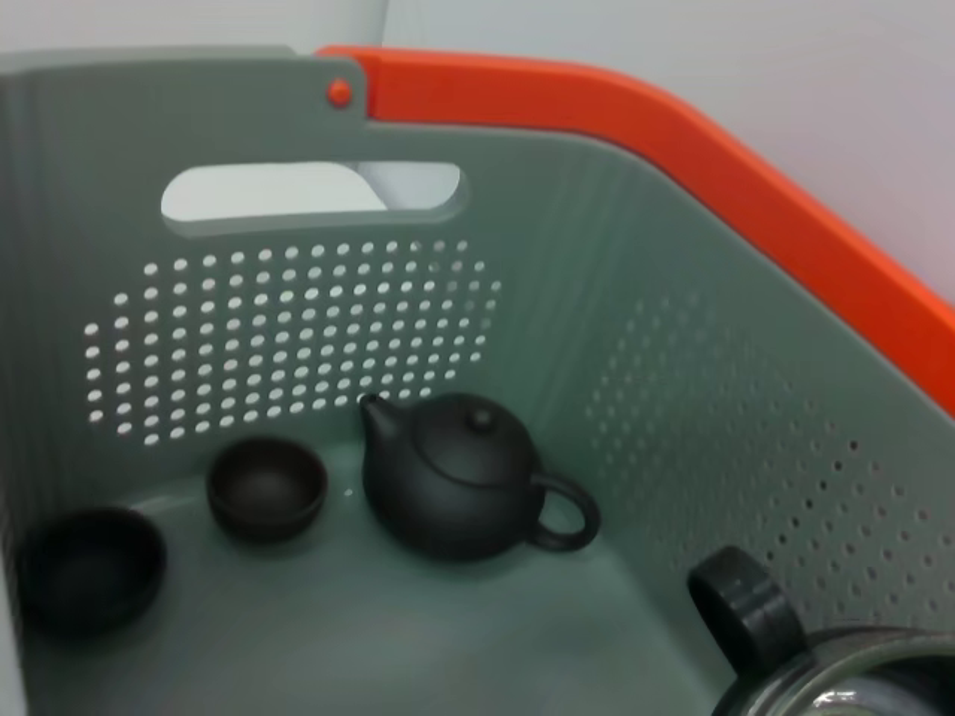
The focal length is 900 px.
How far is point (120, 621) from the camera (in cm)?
33.2
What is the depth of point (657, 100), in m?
0.347
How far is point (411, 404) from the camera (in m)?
0.421
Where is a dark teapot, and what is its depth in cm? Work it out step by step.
Location: (455, 484)
Edge pixels: (479, 397), (482, 556)
Apparent size = sqrt((482 - 479)^2 + (556 - 397)^2) = 159 px
Actual size: about 6.8 cm
Depth = focal length * actual size / apparent size = 900 * 6.8 / 159 = 38.5 cm
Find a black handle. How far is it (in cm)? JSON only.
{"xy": [552, 540], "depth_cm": 41.3}
